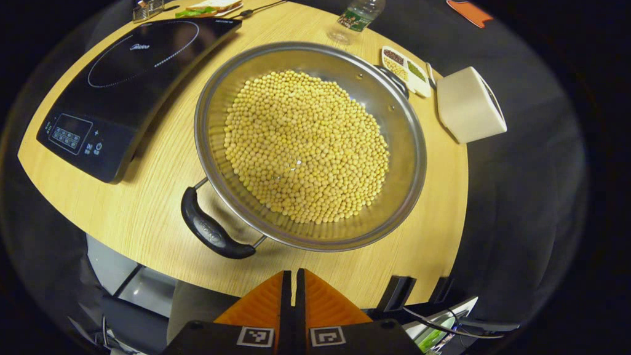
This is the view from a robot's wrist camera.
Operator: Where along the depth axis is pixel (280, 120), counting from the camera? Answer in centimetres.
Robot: Maybe 22.4cm.
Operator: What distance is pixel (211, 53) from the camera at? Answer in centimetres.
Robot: Estimated at 21.7cm.
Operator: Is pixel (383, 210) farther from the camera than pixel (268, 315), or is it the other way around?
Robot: I think pixel (383, 210).
